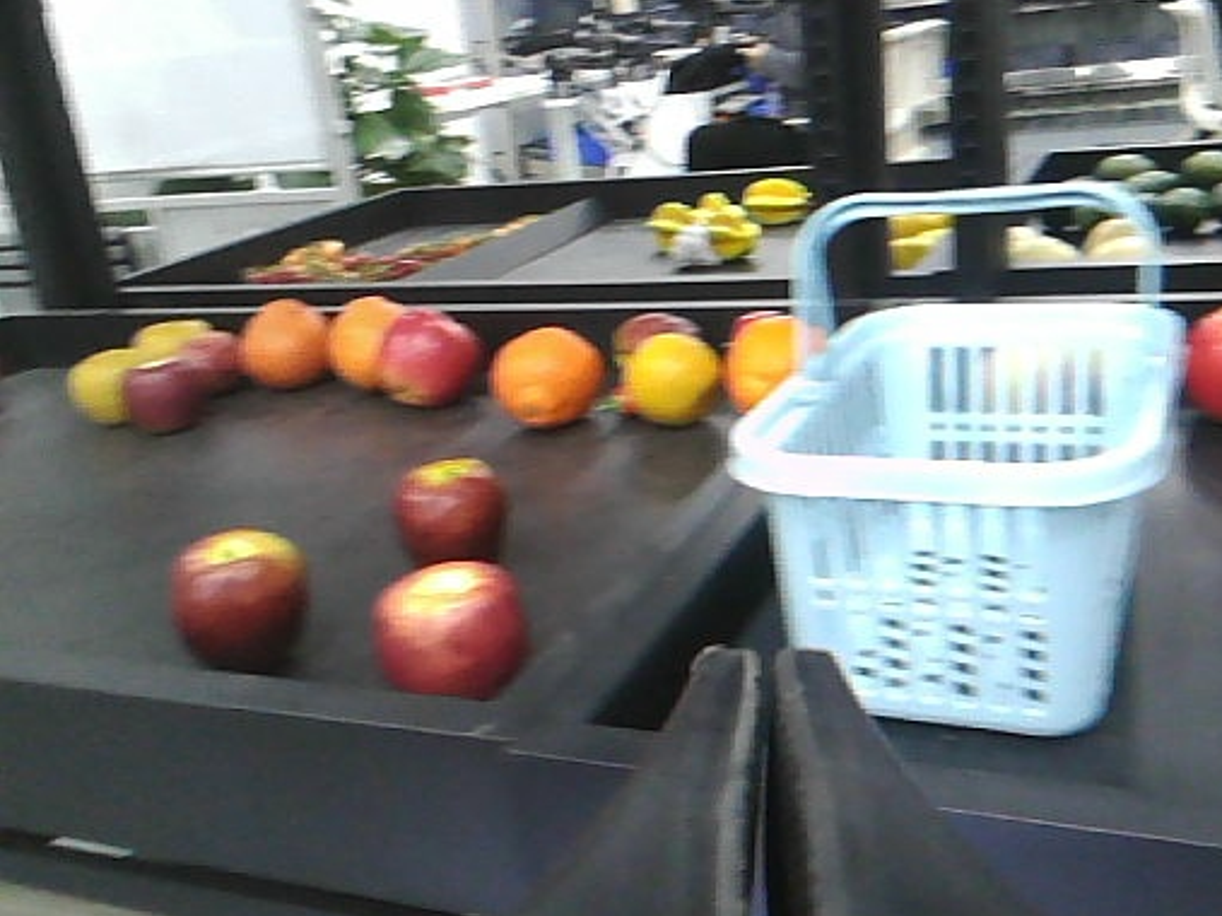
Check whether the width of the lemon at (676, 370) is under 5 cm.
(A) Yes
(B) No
B
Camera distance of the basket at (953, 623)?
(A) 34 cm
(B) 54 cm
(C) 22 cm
B
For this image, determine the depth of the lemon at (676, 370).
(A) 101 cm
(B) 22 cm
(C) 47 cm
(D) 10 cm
A
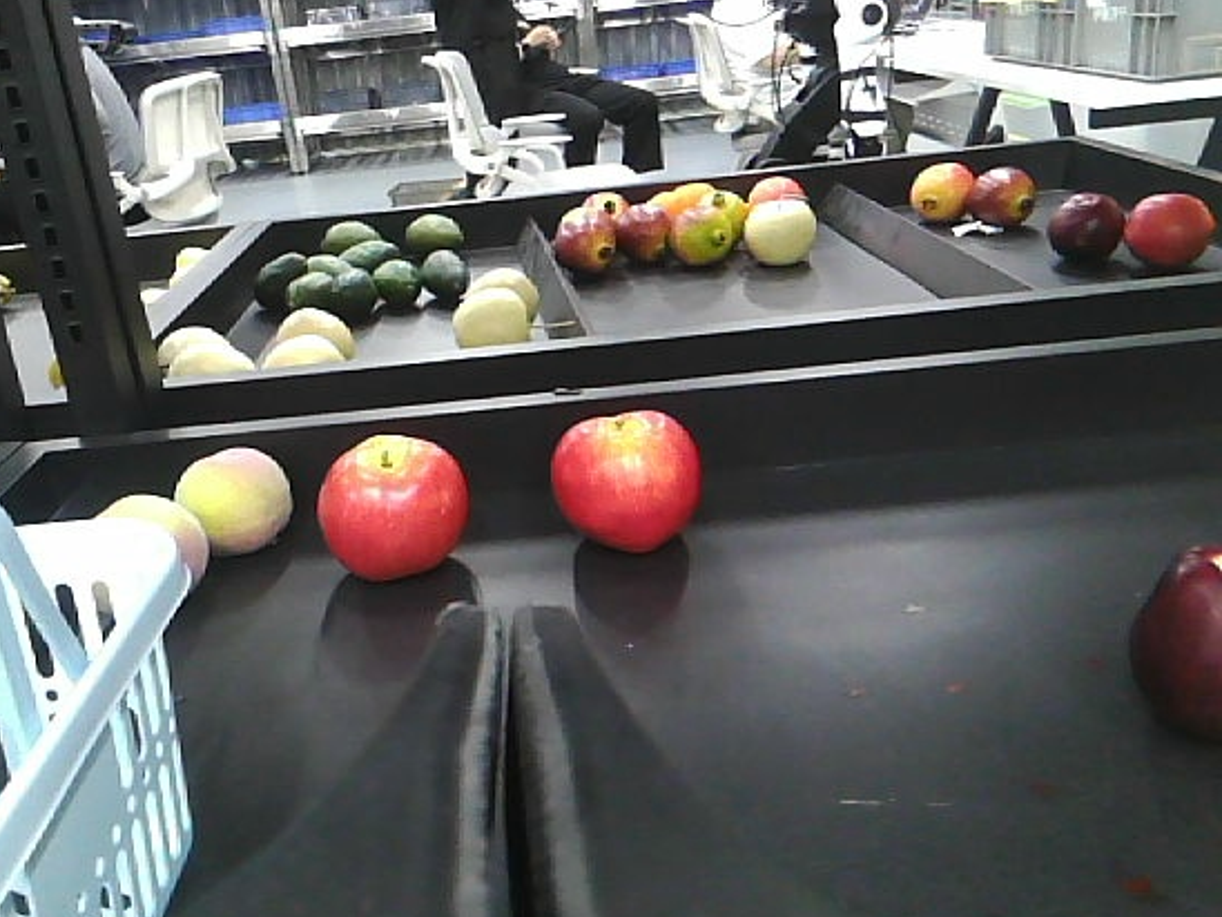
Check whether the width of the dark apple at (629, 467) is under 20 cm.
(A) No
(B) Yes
B
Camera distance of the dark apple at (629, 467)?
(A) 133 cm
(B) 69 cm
B
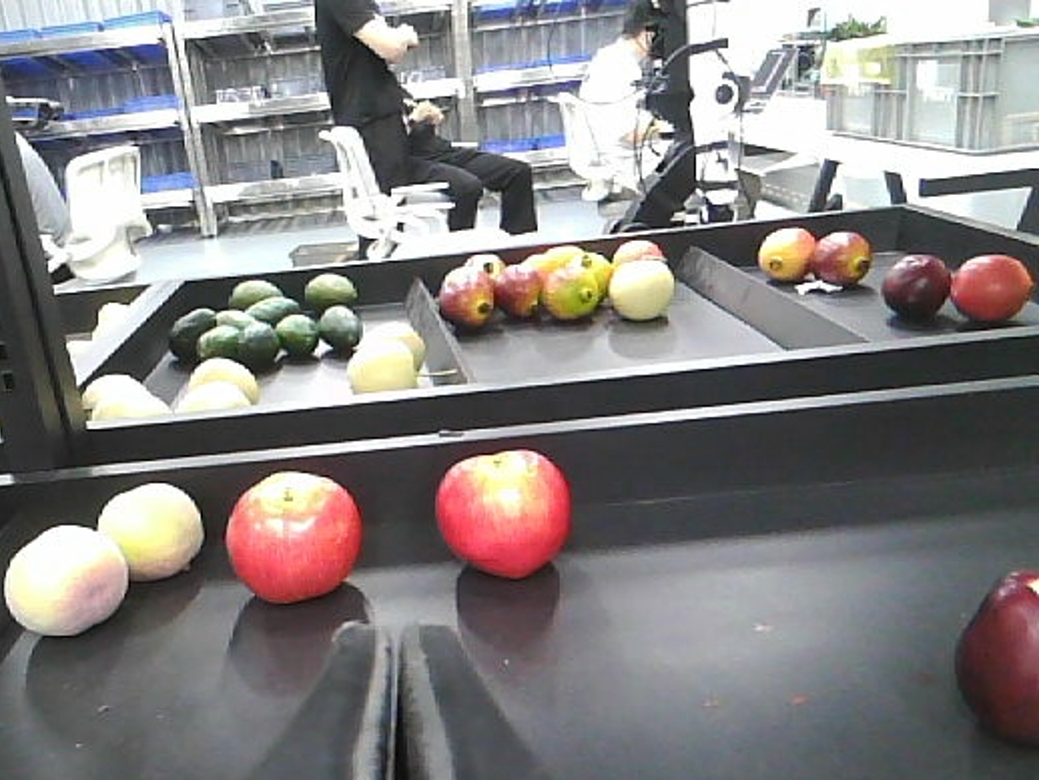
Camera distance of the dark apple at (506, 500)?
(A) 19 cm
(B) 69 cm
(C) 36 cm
B
